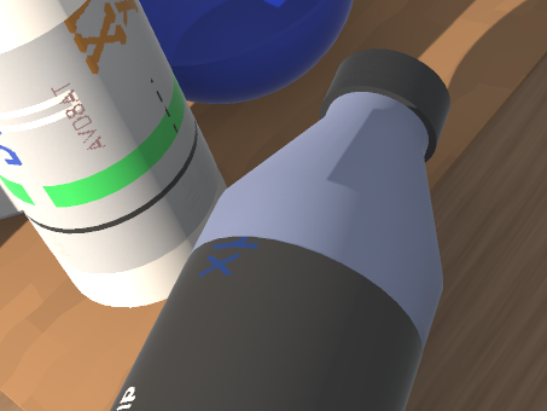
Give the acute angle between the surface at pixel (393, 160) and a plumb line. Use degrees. 42
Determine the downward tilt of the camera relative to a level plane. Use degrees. 46
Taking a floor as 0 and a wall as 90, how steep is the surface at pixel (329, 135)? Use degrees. 22
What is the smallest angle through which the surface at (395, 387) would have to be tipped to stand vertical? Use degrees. 7
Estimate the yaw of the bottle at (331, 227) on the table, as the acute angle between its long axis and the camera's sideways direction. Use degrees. 68
